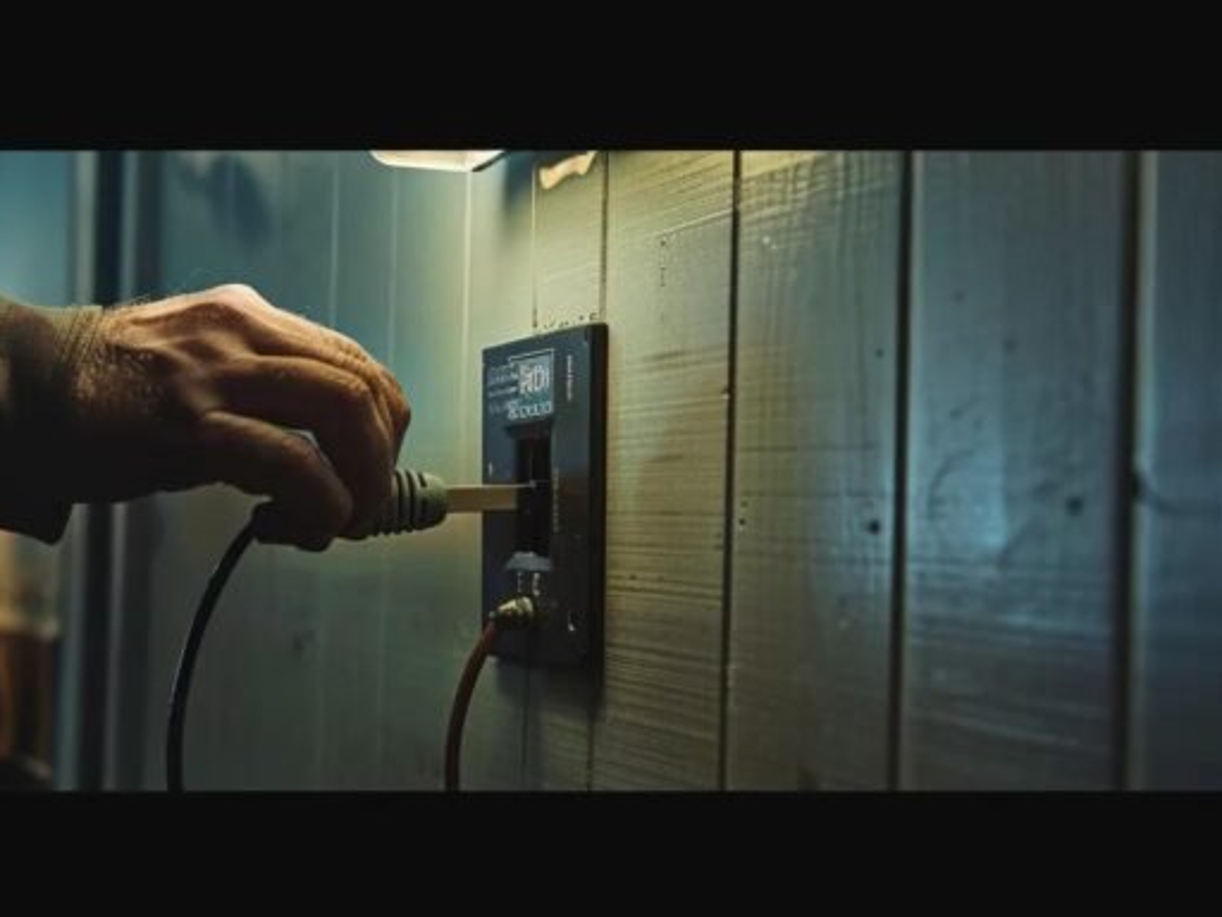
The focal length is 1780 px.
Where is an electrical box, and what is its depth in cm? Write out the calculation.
Position in the image: (557, 495)
Opposite edges: (545, 333), (550, 667)
Size in the image = √((550 − 545)² + (667 − 333)²) = 334 px
Physical size ≈ 12.0 cm
Distance = focal length × physical size / size in the image = 1780 × 12.0 / 334 = 64.0 cm
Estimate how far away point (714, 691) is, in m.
0.600
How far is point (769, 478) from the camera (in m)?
0.574
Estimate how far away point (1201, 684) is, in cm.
46.5
